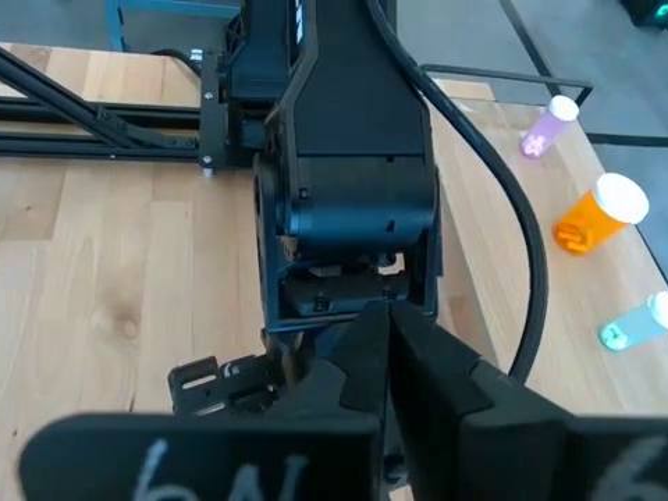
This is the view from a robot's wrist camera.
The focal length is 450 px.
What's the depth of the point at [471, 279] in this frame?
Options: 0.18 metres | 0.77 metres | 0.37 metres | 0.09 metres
0.37 metres
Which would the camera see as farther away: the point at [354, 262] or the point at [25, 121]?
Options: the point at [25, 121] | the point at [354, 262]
the point at [25, 121]
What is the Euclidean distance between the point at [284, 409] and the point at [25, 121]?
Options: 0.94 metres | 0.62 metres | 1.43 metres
0.62 metres
